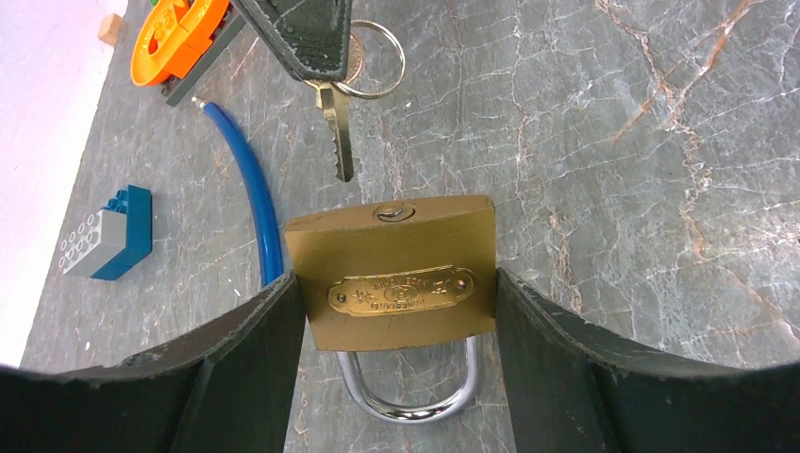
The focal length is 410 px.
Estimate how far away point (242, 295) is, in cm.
27.1
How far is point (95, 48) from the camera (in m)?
0.536
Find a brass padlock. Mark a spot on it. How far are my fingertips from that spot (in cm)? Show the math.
Where the fingertips would meet: at (401, 279), depth ≈ 14.9 cm
Brass padlock: at (392, 260), depth ≈ 12.8 cm
Forward = object depth - fingertip depth = 12.8 - 14.9 = -2.1 cm
Right of the fingertips ≈ -0.2 cm
Down from the fingertips ≈ -0.9 cm
Total distance = sqrt(forward^2 + right^2 + down^2) = sqrt((-2.1)^2 + (-0.2)^2 + (-0.9)^2) = 2.3 cm
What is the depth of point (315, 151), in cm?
26.7
